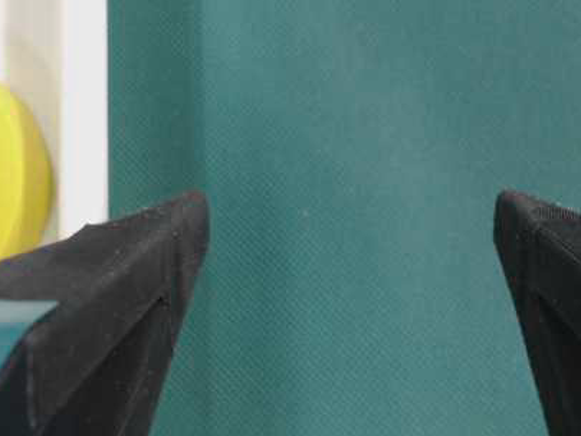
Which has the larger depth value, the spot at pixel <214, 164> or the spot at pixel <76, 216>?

spot at pixel <214, 164>

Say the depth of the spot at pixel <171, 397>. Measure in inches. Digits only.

9.2

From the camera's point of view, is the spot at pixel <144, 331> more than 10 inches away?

no

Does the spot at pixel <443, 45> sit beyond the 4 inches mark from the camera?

yes

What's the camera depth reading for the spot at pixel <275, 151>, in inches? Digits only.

9.4

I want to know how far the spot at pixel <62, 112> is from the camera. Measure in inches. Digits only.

8.0

